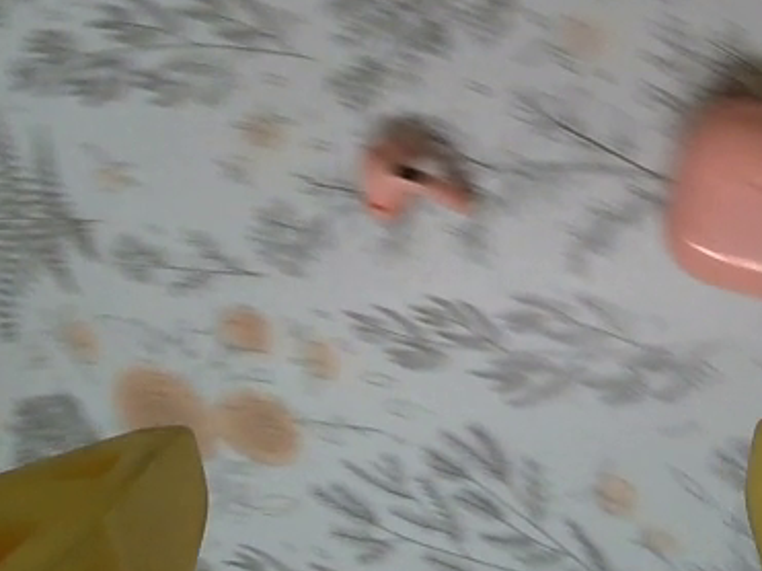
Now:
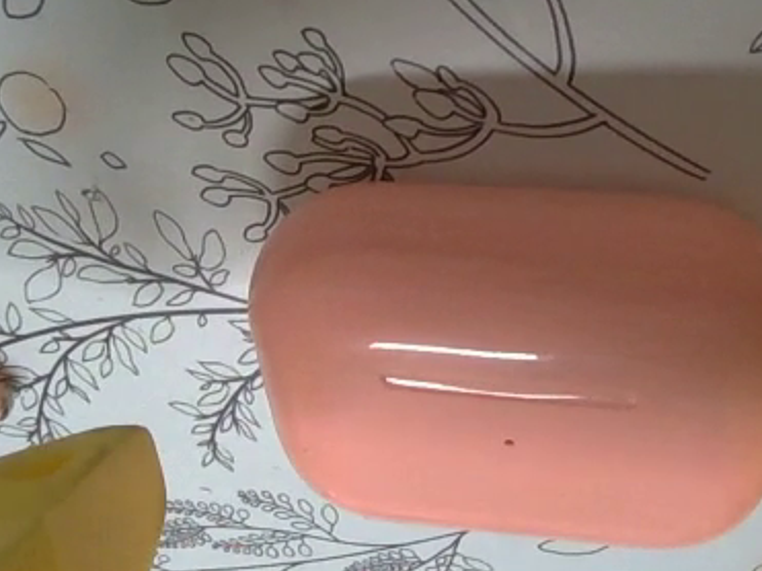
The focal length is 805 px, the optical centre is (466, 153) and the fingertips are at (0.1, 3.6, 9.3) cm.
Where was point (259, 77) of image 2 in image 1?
[702, 44]
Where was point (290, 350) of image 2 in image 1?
[701, 167]
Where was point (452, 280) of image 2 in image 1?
out of view
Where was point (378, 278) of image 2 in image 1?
out of view
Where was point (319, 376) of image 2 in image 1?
[712, 182]
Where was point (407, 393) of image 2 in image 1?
[758, 194]
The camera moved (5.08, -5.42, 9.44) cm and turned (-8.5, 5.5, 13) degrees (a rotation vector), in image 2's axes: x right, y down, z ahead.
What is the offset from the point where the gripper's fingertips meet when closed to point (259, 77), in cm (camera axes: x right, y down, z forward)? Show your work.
Same point in image 1: (702, 44)
Lens distortion: small
With the camera's turn undone = (702, 44) rotated by (8.5, -5.5, -13) degrees = (583, -119)
Parallax in x = 583 - 259 = 324 px
Pixels from centre = 583 - 466 = 117 px
Depth = (focal length * move right - pixels from centre * move ahead) / parallax = (805 * 5.08 - 117 * 9.44) / 324 = (4089.4 - 1104.48) / 324 = 2984.92 / 324 = 9.2 cm
Right of the camera = (x - centre x) * depth / focal length = (259 - 466) * 9.2 / 805 = -2.4 cm
Down from the camera = (y - centre y) * depth / focal length = (77 - 153) * 9.2 / 805 = -0.9 cm
Offset = (right, down, depth) - fingertips = (-2.4, -0.9, 9.2) - (0.1, 3.6, 9.3) = (-2.5, -4.5, -0.1) cm
If I closed now, would that point be between the fingertips? no
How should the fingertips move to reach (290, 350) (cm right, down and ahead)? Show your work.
Same point in image 1: (701, 167)
Lens distortion: small
With the camera's turn undone = (701, 167) rotated by (8.5, -5.5, -13) degrees = (606, 5)
Parallax in y = 5 - 350 = -345 px
Pixels from centre = 5 - 153 = -148 px
Depth = (focal length * move down - pixels from centre * move ahead) / parallax = (805 * (-5.42) - (-148) * 9.44) / (-345) = (-4363.1 - (-1397.12)) / (-345) = -2965.98 / (-345) = 8.6 cm
Right of the camera = (x - centre x) * depth / focal length = (290 - 466) * 8.6 / 805 = -1.9 cm
Down from the camera = (y - centre y) * depth / focal length = (350 - 153) * 8.6 / 805 = 2.1 cm
Offset = (right, down, depth) - fingertips = (-1.9, 2.1, 8.6) - (0.1, 3.6, 9.3) = (-2.0, -1.5, -0.7) cm
If I closed now, would that point be between the fingertips? maybe
